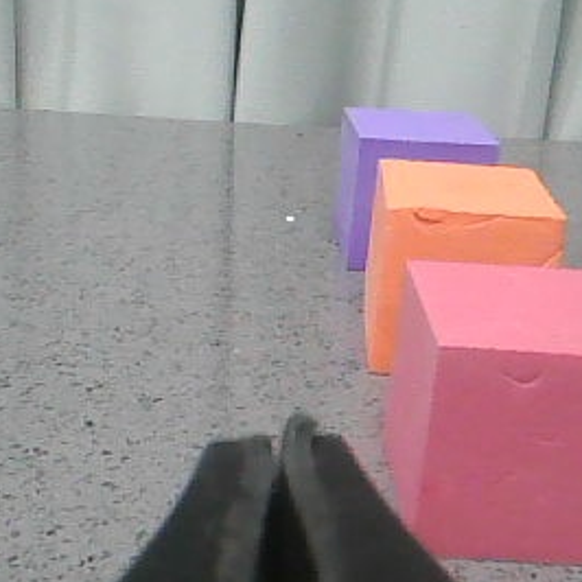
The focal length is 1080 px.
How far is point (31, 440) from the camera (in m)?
0.319
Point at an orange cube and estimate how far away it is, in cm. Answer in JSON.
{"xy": [438, 211], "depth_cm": 35.8}
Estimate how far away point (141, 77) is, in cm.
69.7
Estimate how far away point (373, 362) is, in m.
0.376
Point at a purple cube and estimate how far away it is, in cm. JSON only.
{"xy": [375, 134], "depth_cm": 45.4}
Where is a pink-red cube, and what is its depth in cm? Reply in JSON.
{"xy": [530, 394], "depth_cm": 26.4}
